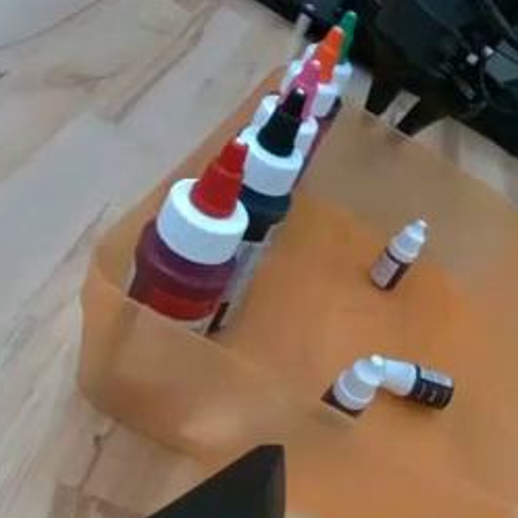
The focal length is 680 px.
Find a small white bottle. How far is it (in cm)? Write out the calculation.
Position in the image: (398, 256)
Edges: (377, 285), (423, 221)
Span in pixels = √((423 - 377)² + (285 - 221)²) = 79 px
Physical span ≈ 4.9 cm
Distance from the camera = focal length × physical span / span in pixels = 680 × 4.9 / 79 = 42.2 cm
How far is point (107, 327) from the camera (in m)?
0.230
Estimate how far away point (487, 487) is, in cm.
29.8
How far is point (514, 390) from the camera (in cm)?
31.7
